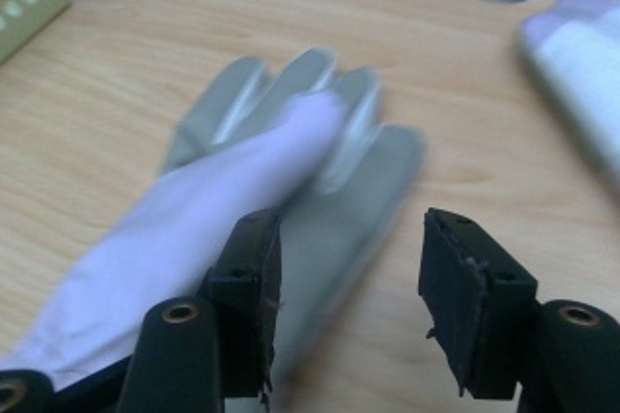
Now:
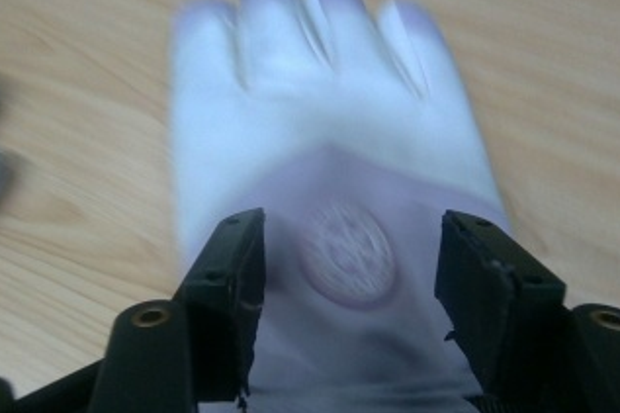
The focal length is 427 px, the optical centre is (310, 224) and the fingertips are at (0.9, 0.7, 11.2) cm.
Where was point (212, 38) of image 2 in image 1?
[582, 33]
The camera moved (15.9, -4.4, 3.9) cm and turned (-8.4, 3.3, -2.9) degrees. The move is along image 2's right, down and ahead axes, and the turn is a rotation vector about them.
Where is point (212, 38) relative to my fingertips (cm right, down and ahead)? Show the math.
In image 1: (582, 33)
Lens distortion: small
Without the rotation = (582, 33) rotated by (8.4, -3.3, 2.9) degrees = (579, -25)
Shift in x = 579 - 212 = 367 px
Pixels from centre = 579 - 310 = 269 px
Depth = (focal length · move right - pixels from centre · move ahead) / shift = (427 · 15.9 - 269 · 3.9) / 367 = (6789.3 - 1049.1) / 367 = 5740.2 / 367 = 15.6 cm
Right of the camera = (x - centre x) · depth / focal length = (212 - 310) · 15.6 / 427 = -3.6 cm
Down from the camera = (y - centre y) · depth / focal length = (38 - 224) · 15.6 / 427 = -6.8 cm
From the fingertips = (right, down, depth) - fingertips = (-3.6, -6.8, 15.6) - (0.9, 0.7, 11.2) = (-4.5, -7.5, 4.4) cm
Between the fingers? no
